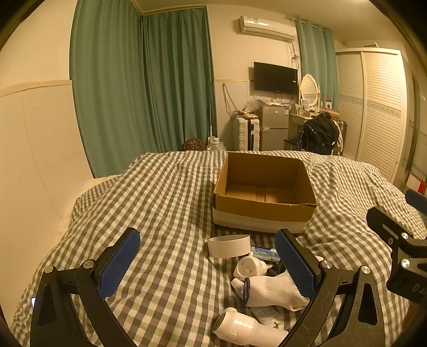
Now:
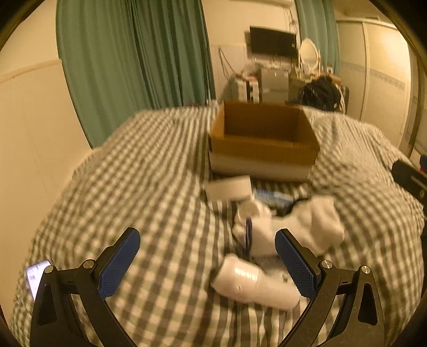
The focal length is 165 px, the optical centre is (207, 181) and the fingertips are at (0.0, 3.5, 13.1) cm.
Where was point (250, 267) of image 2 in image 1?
[247, 319]
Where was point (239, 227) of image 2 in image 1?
[238, 280]
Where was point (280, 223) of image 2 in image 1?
[274, 281]
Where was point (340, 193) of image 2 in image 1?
[333, 246]
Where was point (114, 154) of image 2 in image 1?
[121, 200]
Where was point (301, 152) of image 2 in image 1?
[298, 209]
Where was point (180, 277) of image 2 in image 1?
[187, 326]
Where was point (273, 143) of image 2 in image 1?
[272, 201]
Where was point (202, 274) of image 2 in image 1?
[206, 323]
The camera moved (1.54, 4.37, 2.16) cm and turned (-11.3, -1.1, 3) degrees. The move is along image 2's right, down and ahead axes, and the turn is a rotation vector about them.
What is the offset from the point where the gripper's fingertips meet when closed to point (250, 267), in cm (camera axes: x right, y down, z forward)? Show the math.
Match in image 1: (247, 319)
Lens distortion: too large to triangulate
Depth by eye ~ 14.9 cm
Right of the camera ~ 4.5 cm
Down from the camera ~ 8.8 cm
Offset = (right, down, depth) - fingertips = (4.5, 8.8, 14.9) - (0.0, 3.5, 13.1) = (4.5, 5.3, 1.8) cm
Is that point where the fingertips would close? no
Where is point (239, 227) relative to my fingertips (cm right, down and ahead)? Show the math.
Match in image 1: (238, 280)
Lens distortion: too large to triangulate
Depth by eye ~ 24.5 cm
Right of the camera ~ 5.1 cm
Down from the camera ~ 7.0 cm
Offset = (right, down, depth) - fingertips = (5.1, 7.0, 24.5) - (0.0, 3.5, 13.1) = (5.1, 3.5, 11.4) cm
Is that point where the fingertips would close? no
